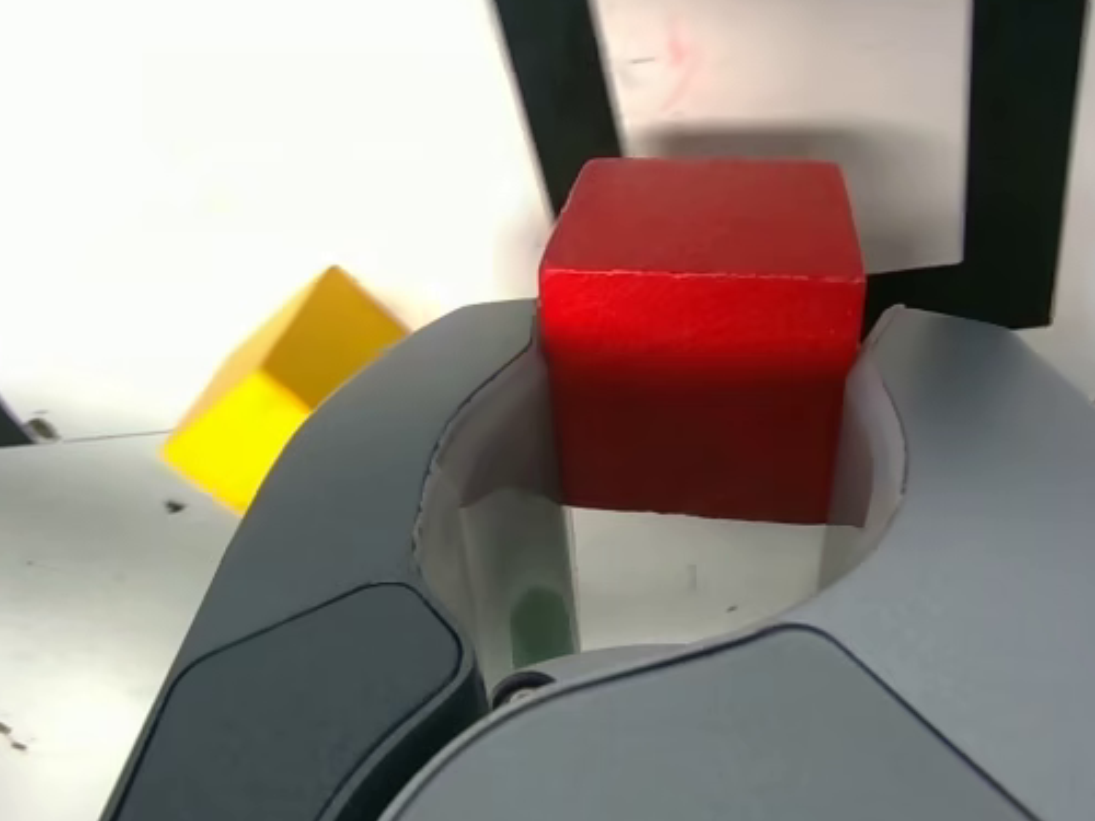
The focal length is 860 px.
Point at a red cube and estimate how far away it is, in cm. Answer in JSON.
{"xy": [704, 327], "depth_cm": 10.4}
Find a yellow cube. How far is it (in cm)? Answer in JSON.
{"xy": [274, 399], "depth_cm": 16.4}
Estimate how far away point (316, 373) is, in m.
0.172
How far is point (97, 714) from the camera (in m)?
0.357
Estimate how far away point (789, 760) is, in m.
0.054
